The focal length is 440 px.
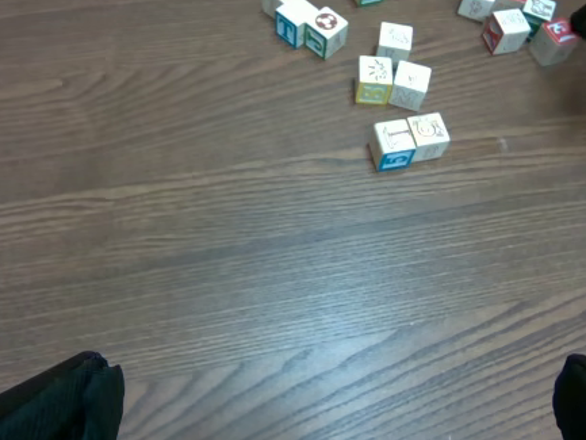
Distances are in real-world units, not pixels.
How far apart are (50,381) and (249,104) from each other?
1.171ft

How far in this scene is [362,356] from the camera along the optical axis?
32.3cm

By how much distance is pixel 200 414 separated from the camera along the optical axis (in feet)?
1.006

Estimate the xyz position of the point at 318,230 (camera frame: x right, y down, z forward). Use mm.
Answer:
(22, 9, 362)

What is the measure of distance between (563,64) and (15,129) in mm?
532

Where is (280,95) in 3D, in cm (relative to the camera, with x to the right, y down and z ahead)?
(-1.1, -11.7, 41.6)

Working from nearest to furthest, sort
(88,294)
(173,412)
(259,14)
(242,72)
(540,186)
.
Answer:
(173,412)
(88,294)
(540,186)
(242,72)
(259,14)

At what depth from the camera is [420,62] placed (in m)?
0.436

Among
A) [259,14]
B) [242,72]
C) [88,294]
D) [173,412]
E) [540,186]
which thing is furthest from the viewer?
[259,14]

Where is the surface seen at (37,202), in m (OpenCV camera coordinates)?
(-0.206, -0.014, 0.368)

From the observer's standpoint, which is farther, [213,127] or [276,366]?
[213,127]

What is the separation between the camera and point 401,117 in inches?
16.08

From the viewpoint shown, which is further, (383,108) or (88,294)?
(383,108)

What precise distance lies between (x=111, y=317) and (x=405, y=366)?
220 mm

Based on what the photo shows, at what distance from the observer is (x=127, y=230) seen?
359 mm

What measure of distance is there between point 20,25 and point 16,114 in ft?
0.350

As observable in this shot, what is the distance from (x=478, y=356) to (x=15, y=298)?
34.9cm

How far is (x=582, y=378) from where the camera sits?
0.082 metres

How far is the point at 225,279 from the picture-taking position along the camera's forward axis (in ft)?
1.130

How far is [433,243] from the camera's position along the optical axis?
1.180 ft

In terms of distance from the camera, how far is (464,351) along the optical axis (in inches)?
12.78

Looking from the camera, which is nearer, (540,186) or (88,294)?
(88,294)

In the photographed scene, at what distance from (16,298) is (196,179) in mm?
160
